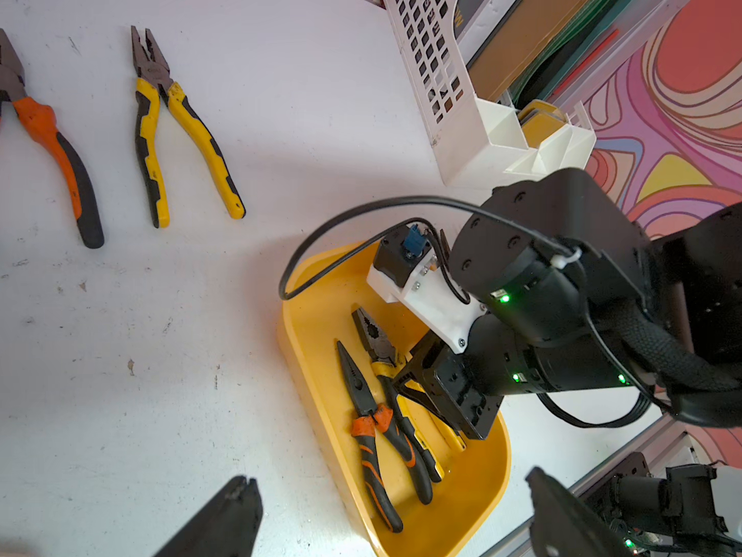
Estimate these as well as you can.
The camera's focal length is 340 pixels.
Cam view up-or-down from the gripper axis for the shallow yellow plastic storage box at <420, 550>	Down.
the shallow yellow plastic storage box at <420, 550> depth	27.1cm.
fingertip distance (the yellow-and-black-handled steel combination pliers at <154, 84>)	36.4cm.
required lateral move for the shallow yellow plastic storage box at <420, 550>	Right.
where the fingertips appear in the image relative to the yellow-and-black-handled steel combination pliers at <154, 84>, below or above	Below.
